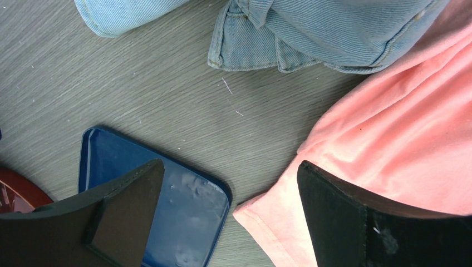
Relative to the denim cloth near x=353, y=35, is the gripper positioned on the left or the right in this image?

Left

Would you say the pink cloth near x=389, y=140 is farther from the viewer than the denim cloth near x=353, y=35, or closer to the viewer?

Farther

Using the blue tray near x=193, y=204 as the origin, is the pink cloth near x=389, y=140 up or down along the image's vertical axis?

Up

gripper left of the blue tray near x=193, y=204?

Nope

From the camera's view, does the blue tray near x=193, y=204 sit to the right or to the left of the pink cloth near x=389, y=140?

Left

To get the denim cloth near x=353, y=35 to the blue tray near x=193, y=204, which way does it have to go in the frame: down or up?

Down

So to get the denim cloth near x=353, y=35 to the blue tray near x=193, y=204, are we moving it closer to the camera or farther from the camera?

Farther

